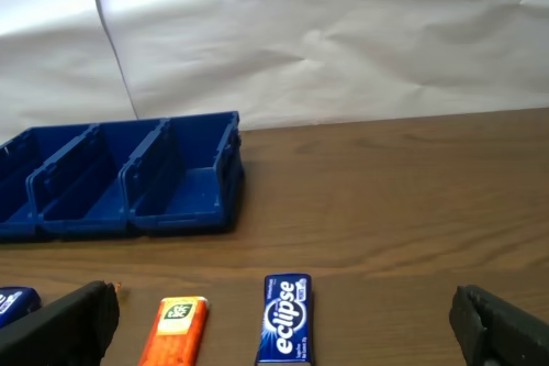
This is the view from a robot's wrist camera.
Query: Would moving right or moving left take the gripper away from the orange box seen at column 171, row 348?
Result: right
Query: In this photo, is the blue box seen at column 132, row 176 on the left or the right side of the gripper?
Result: left
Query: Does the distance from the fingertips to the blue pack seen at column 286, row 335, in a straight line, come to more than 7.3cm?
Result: yes
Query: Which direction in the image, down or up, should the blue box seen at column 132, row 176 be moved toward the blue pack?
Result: down
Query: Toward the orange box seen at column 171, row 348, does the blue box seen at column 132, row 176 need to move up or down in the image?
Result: down
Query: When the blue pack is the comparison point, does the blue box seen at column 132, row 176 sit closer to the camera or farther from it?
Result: farther
